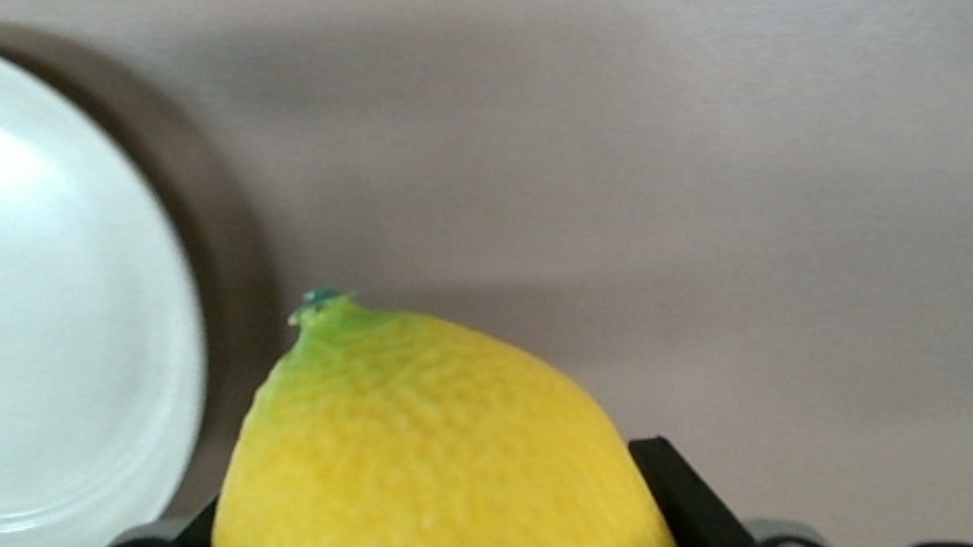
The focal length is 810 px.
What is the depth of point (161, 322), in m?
0.252
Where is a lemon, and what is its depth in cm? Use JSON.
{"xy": [429, 497], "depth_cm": 10.6}
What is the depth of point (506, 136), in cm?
25.1
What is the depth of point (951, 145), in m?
0.243
